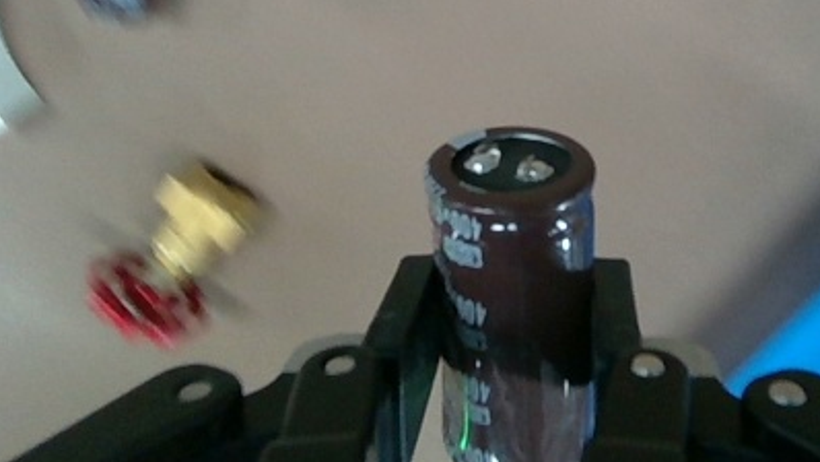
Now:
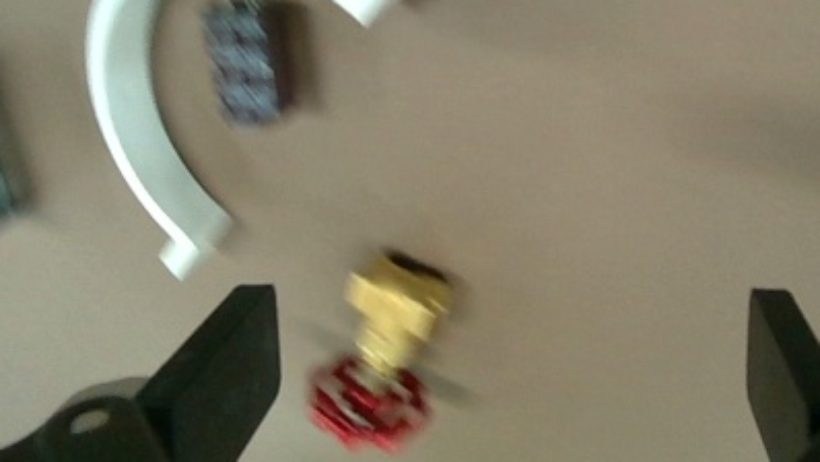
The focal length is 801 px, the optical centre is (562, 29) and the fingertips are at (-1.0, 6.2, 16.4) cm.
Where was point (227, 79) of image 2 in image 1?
out of view
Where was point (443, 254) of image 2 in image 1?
[258, 175]
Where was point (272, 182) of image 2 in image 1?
[100, 74]
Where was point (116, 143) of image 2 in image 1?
out of view
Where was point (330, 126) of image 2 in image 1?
[183, 35]
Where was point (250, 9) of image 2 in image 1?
out of view
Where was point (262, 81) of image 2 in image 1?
out of view
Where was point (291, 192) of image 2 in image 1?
[117, 88]
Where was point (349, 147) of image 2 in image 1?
[196, 60]
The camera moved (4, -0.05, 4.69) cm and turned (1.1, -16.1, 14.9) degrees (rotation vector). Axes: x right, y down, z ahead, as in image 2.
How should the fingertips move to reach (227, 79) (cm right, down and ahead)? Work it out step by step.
Same point in image 1: out of view, so can't triangulate
Depth ≈ 30.5 cm
Right of the camera = (x - centre x) × depth / focal length = (227 - 562) × 30.5 / 801 = -12.8 cm
Down from the camera = (y - centre y) × depth / focal length = (79 - 29) × 30.5 / 801 = 1.9 cm
From the fingertips = (right, down, depth) - fingertips = (-12.8, 1.9, 30.5) - (-1.0, 6.2, 16.4) = (-11.8, -4.3, 14.1) cm
Between the fingers? no
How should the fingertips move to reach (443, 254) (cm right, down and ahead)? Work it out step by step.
Same point in image 1: (258, 175)
Lens distortion: small
With the camera's turn undone = (258, 175) rotated by (-1.1, 16.1, -14.9) degrees = (539, 224)
Shift in x = 539 - 443 = 96 px
Pixels from centre = 539 - 562 = -23 px
Depth = (focal length × move right - pixels from centre × move ahead) / shift = (801 × 4 - (-23) × 4.69) / 96 = (3204 - (-107.87)) / 96 = 3311.87 / 96 = 34.5 cm
Right of the camera = (x - centre x) × depth / focal length = (443 - 562) × 34.5 / 801 = -5.1 cm
Down from the camera = (y - centre y) × depth / focal length = (254 - 29) × 34.5 / 801 = 9.7 cm
From the fingertips = (right, down, depth) - fingertips = (-5.1, 9.7, 34.5) - (-1.0, 6.2, 16.4) = (-4.1, 3.5, 18.1) cm
Between the fingers? no
